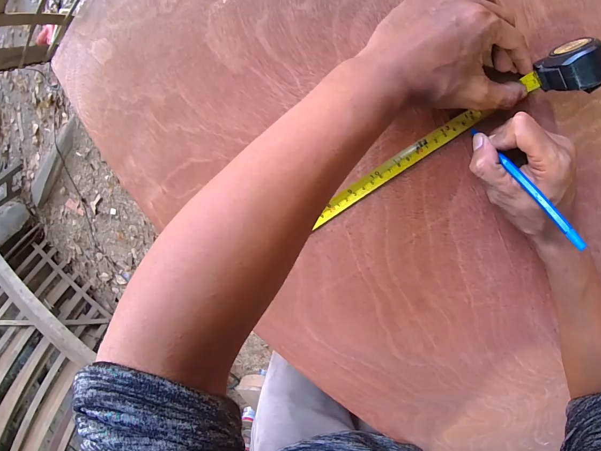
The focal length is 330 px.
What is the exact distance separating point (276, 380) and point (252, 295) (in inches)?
19.16

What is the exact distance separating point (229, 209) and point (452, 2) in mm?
199

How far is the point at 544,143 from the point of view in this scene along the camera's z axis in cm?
17.8

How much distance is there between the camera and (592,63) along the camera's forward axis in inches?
5.76

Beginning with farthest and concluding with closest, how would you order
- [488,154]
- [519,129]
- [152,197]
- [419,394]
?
[419,394], [152,197], [488,154], [519,129]

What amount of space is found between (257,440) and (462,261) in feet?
1.58

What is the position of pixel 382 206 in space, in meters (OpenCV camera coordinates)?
(0.076, -0.018, 0.302)

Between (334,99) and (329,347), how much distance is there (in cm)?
31.6

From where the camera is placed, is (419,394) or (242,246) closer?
(242,246)

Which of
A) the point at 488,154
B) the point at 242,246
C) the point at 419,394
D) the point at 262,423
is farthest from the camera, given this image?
the point at 262,423

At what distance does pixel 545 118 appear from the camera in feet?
0.74

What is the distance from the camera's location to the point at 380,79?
0.644 feet

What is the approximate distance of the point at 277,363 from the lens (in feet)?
2.05

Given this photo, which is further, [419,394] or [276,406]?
[276,406]

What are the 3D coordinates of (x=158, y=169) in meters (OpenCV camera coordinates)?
(-0.161, -0.060, 0.341)

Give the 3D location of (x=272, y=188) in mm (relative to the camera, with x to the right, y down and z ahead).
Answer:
(-15, -18, 167)

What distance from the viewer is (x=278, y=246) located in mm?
173

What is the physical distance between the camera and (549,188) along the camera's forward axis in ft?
0.62

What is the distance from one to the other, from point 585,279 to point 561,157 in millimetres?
130

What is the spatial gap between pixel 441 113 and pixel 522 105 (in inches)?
3.01

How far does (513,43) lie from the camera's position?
17.6cm

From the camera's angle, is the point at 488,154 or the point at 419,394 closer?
the point at 488,154

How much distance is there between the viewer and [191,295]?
0.14m
